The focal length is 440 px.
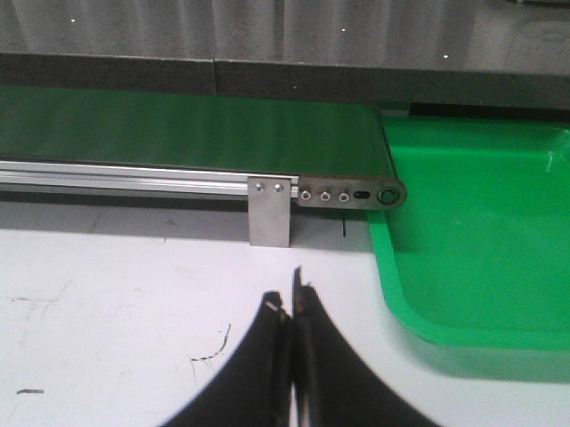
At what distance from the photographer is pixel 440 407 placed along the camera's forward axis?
25.5 cm

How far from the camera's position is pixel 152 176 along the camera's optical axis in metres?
0.339

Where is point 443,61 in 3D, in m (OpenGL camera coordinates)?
(0.181, 0.159, -0.497)

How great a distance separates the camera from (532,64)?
0.495 metres

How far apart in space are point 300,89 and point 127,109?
0.188m

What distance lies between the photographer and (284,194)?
0.337 meters

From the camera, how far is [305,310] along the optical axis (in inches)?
3.87

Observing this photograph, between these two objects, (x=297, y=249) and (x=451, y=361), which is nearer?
(x=451, y=361)

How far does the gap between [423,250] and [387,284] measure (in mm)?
88

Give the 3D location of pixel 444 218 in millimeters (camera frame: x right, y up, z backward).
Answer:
(151, -14, -408)

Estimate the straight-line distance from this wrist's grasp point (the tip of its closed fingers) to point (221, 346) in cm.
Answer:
18.6

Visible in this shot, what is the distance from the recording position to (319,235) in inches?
15.03

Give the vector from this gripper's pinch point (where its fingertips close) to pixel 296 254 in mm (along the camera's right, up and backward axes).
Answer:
(9, -11, -245)

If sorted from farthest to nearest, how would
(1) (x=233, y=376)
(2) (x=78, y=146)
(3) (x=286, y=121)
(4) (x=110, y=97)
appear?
(4) (x=110, y=97), (3) (x=286, y=121), (2) (x=78, y=146), (1) (x=233, y=376)

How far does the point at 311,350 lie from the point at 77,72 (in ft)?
1.668

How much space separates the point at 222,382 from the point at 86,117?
0.388 m

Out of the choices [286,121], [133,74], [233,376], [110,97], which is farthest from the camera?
[133,74]

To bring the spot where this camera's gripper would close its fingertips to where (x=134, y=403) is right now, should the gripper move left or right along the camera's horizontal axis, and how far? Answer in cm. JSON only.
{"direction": "left", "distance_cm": 8.7}

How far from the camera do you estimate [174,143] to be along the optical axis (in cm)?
36.8

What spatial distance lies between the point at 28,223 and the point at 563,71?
55.5cm

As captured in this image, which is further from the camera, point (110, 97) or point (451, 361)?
point (110, 97)

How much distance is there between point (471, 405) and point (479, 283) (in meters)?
0.105

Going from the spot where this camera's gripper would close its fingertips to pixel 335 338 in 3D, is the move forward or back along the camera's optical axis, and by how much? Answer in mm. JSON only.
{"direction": "back", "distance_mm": 30}

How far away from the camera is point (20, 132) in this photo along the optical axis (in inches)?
14.90

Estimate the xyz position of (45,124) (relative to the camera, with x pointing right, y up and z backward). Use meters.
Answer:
(-0.210, 0.070, -0.394)

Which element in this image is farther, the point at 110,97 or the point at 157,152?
the point at 110,97

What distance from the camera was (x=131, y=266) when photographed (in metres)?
0.347
